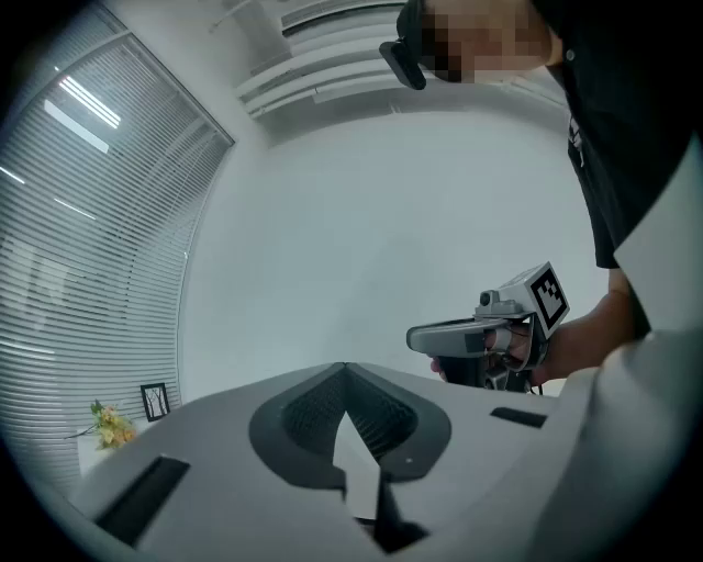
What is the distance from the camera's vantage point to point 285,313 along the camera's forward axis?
0.79 m

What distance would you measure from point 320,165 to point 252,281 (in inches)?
33.81

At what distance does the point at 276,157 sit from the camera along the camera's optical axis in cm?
111.4

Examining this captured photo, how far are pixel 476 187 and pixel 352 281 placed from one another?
2.653 feet

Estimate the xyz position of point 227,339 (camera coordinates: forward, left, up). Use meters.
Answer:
(0.826, 0.734, -0.350)

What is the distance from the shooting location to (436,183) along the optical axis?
2.380 ft

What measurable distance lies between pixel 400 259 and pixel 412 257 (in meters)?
0.05

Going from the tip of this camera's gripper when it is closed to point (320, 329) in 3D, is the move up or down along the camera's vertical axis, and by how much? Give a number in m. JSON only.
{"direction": "down", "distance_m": 0.168}

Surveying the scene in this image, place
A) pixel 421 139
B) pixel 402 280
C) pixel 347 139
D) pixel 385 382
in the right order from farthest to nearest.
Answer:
pixel 347 139 → pixel 421 139 → pixel 402 280 → pixel 385 382

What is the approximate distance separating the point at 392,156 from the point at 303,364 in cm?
123.0

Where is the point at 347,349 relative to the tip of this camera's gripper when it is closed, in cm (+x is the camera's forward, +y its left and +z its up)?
(57.0, 2.3, -24.1)

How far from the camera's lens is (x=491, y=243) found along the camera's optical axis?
60.6cm

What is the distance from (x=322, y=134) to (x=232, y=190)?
800 millimetres

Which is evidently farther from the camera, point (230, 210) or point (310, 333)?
point (230, 210)

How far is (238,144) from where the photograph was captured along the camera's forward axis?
0.88 metres

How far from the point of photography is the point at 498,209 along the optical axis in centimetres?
61.9

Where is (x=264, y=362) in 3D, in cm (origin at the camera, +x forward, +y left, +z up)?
(77.1, 46.2, -43.5)

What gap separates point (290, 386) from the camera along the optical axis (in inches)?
2.81

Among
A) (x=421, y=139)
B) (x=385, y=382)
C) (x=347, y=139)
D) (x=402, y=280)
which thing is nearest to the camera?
(x=385, y=382)

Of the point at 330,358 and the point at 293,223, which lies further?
the point at 293,223

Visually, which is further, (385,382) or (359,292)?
(359,292)

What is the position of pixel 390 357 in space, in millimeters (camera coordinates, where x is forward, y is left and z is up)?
(629, -160, -310)

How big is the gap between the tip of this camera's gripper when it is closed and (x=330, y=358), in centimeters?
65.6

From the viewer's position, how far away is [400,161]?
0.81 metres

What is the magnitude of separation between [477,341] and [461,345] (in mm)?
14

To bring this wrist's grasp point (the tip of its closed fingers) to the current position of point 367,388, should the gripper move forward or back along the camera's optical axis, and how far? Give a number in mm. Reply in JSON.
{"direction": "back", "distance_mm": 28}

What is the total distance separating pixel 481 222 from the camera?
0.63 metres
